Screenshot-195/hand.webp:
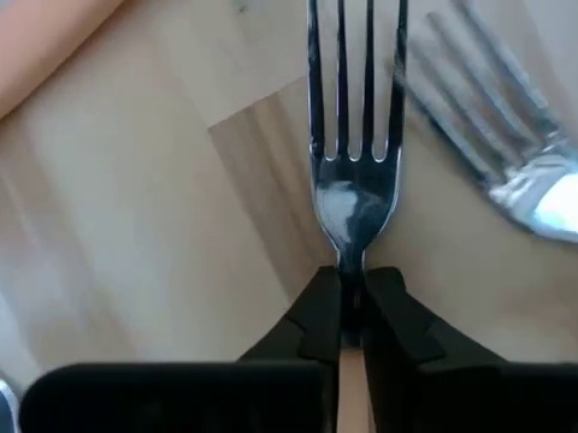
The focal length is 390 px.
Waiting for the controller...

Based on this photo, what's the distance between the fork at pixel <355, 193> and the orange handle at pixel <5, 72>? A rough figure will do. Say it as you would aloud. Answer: one hundred eight millimetres
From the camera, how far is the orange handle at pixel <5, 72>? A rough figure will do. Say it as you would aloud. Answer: one hundred seventeen millimetres
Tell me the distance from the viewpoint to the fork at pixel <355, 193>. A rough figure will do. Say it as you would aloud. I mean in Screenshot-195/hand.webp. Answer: ninety-two millimetres
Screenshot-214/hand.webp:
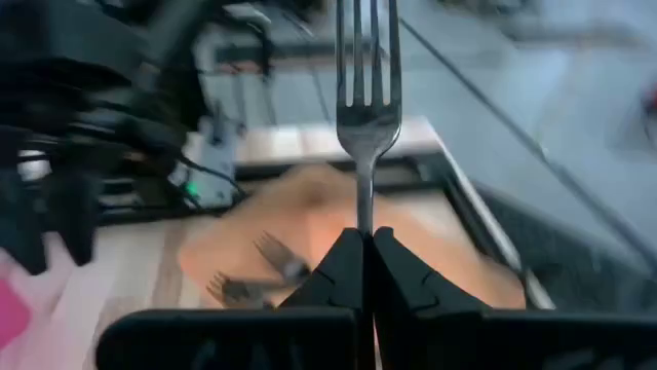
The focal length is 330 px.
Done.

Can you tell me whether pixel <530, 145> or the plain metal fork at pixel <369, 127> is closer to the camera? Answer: the plain metal fork at pixel <369, 127>
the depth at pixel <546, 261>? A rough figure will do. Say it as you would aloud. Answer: seven hundred four millimetres
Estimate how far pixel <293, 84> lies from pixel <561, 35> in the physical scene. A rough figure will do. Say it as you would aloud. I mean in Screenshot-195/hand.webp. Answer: sixty-six millimetres
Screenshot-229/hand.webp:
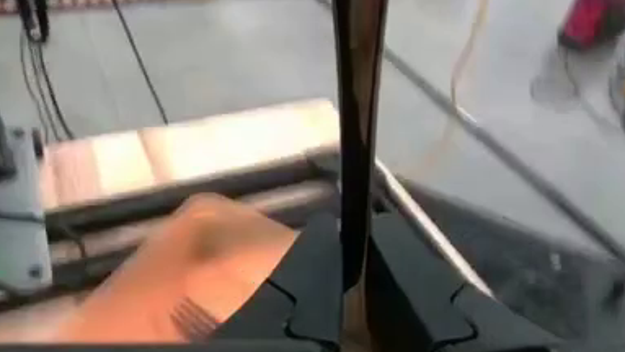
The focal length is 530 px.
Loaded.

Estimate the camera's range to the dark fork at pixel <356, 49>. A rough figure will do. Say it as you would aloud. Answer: seventy millimetres
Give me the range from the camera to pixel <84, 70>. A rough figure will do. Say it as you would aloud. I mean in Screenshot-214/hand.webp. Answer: one hundred eighty-eight millimetres
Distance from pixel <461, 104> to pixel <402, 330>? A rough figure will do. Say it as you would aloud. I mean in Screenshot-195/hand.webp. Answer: fifty-seven millimetres
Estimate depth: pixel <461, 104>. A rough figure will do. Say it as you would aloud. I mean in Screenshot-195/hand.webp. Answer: ninety-one millimetres
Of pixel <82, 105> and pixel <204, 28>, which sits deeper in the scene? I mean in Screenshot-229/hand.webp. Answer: pixel <204, 28>
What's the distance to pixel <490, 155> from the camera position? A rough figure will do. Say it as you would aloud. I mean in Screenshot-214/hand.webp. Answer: one thousand nine hundred fourteen millimetres
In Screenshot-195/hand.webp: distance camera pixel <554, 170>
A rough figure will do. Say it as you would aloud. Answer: eighty-seven millimetres
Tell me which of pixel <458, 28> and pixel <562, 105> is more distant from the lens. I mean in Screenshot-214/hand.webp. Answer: pixel <458, 28>
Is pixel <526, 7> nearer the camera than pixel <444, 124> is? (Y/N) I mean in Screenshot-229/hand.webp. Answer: N
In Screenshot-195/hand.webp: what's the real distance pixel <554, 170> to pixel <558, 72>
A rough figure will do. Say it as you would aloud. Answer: twenty-four millimetres
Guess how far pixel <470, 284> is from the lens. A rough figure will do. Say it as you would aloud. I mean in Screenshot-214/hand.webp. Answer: three hundred fifty-seven millimetres
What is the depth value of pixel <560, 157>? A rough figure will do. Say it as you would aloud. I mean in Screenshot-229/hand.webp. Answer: two thousand two hundred thirty-three millimetres
